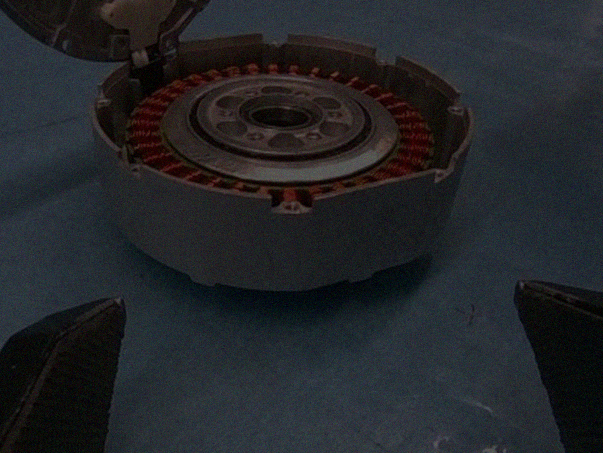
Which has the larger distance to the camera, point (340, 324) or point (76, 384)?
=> Point (340, 324).
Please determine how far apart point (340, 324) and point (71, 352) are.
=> About 6.2 cm.
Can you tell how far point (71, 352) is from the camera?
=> About 8.2 cm.
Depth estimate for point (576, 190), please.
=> About 18.2 cm.
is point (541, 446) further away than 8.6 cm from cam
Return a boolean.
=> True
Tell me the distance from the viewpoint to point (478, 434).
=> About 11.2 cm.
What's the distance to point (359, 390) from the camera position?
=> About 11.6 cm.
